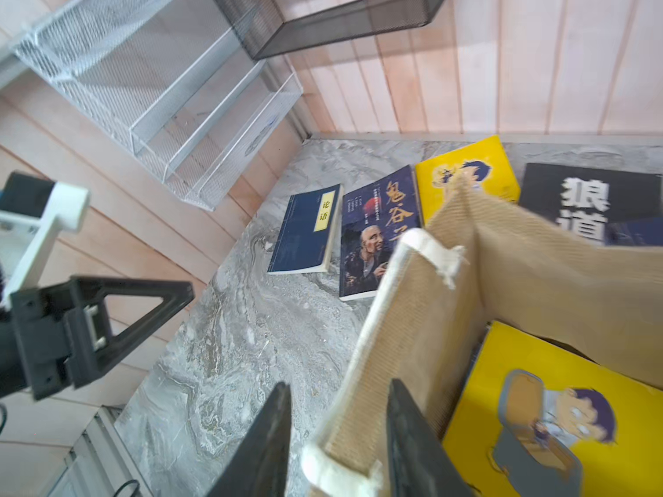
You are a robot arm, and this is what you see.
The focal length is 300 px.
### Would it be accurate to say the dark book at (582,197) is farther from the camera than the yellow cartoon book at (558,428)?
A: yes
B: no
A

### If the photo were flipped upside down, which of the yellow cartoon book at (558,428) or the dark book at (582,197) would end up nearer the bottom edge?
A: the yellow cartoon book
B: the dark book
B

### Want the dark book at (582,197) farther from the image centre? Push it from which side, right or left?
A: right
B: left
B

